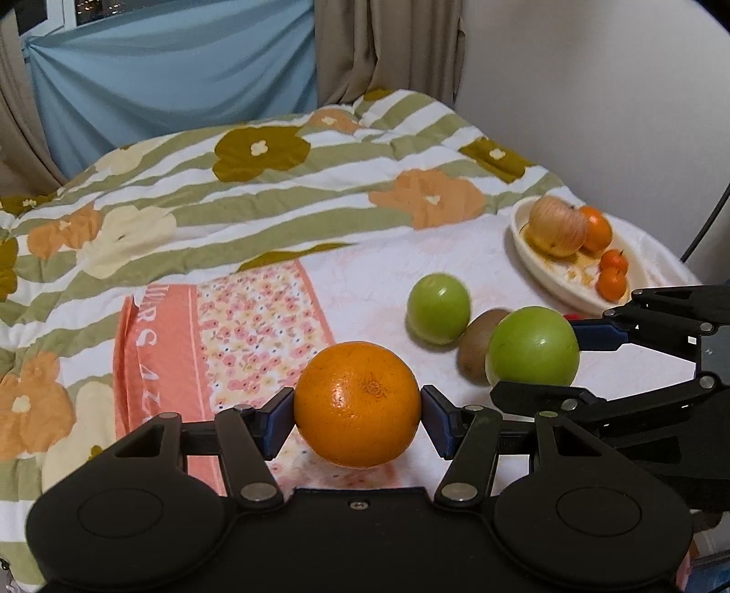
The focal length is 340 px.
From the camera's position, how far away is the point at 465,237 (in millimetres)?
365

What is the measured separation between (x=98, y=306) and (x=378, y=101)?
1.066 metres

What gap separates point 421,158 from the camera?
2.654 feet

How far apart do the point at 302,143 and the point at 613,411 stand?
2.829 ft

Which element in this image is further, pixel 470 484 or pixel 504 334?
pixel 504 334

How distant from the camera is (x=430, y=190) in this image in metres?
0.745

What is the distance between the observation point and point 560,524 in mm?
43

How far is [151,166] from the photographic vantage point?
30.80 inches

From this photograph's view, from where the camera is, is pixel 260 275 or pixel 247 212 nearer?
pixel 260 275

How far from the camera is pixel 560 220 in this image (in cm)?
30.4

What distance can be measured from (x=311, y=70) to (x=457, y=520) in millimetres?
1537

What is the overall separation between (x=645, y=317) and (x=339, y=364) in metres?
0.156

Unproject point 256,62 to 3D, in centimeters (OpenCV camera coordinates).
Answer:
(-40.6, -100.7, 101.6)

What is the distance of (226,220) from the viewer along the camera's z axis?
0.652m

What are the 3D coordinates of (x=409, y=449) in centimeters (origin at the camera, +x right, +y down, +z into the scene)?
(3.4, 8.9, 21.7)

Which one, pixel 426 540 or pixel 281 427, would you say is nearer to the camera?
pixel 426 540

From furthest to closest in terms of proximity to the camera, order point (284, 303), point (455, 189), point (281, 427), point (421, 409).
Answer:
point (455, 189), point (284, 303), point (421, 409), point (281, 427)

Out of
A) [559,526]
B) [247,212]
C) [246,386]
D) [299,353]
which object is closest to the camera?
[559,526]

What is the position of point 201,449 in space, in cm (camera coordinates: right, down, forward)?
(-4.9, 4.1, 9.2)

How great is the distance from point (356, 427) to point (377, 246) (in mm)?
253

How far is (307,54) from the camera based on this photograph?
1.068m

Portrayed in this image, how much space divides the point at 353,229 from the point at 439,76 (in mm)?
1097

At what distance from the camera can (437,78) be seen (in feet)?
3.916
